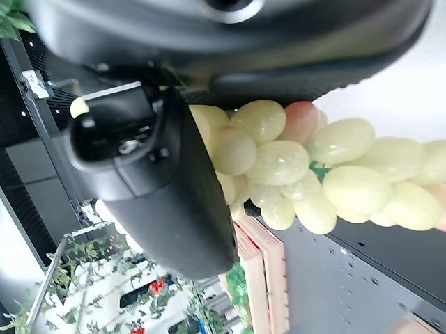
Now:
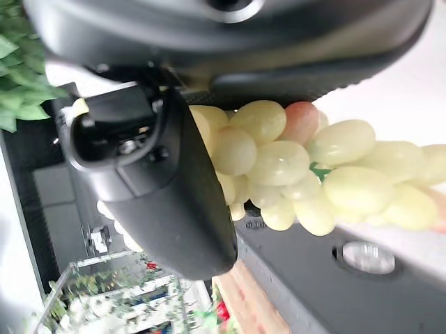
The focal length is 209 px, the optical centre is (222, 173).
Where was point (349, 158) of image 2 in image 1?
moved
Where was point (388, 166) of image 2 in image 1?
moved
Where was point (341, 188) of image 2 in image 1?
moved
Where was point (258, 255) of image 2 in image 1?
hidden
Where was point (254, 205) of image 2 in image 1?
on the gripper
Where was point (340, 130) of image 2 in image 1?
moved
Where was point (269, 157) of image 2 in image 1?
moved
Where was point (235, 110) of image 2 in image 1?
moved
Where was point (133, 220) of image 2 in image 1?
on the gripper
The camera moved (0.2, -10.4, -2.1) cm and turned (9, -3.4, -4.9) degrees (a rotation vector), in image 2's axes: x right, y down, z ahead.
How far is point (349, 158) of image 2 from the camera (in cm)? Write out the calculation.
Same point in image 1: it moved, so can't triangulate
Depth ≈ 10.5 cm
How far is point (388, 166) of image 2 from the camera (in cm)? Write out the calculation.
Same point in image 1: it moved, so can't triangulate
Depth ≈ 10.1 cm
